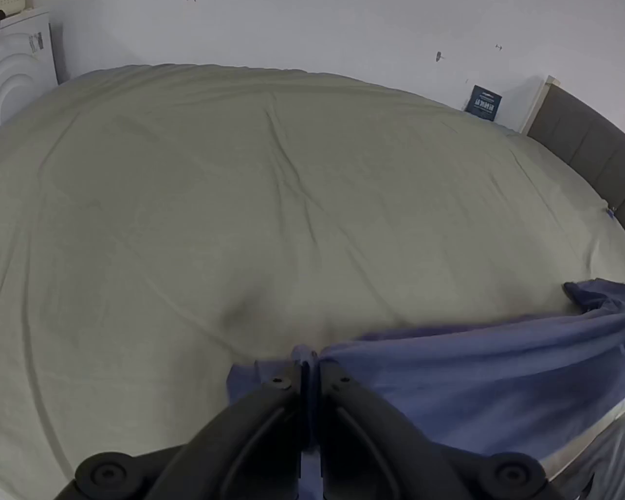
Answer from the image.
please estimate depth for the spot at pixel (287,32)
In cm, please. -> About 79.7 cm from the camera.
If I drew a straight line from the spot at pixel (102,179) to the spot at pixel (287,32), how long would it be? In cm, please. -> Just about 86.7 cm.
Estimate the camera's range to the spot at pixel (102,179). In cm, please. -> I'd say 31.1 cm.
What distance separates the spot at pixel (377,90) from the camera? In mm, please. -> I'd estimate 805 mm.
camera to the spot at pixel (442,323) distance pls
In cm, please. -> I'd say 26.0 cm.
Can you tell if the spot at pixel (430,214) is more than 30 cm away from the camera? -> yes
